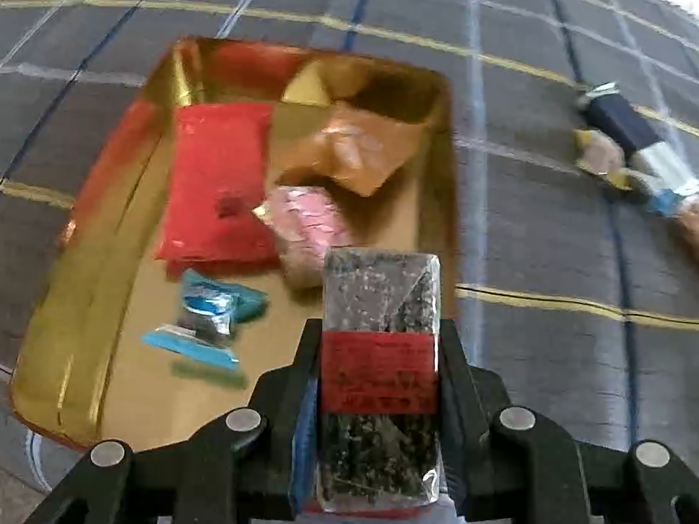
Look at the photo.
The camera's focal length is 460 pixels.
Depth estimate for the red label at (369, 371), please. 10 cm.
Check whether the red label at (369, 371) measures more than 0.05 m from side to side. No.
